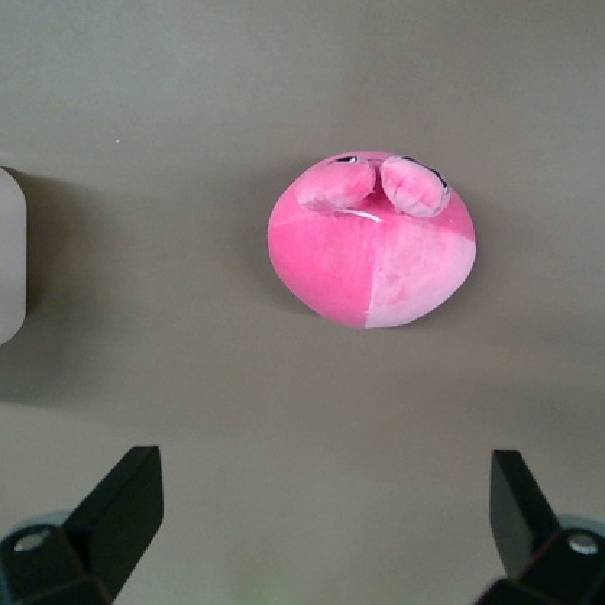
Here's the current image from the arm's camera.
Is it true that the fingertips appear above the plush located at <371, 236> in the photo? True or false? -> False.
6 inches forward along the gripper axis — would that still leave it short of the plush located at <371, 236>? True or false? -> True.
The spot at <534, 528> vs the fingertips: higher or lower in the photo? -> The spot at <534, 528> is lower in the photo.
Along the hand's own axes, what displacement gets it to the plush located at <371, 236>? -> The fingertips will meet the plush located at <371, 236> after a gripper-frame move of 1.4 centimeters to the right, 4.6 centimeters up and 27.8 centimeters forward.
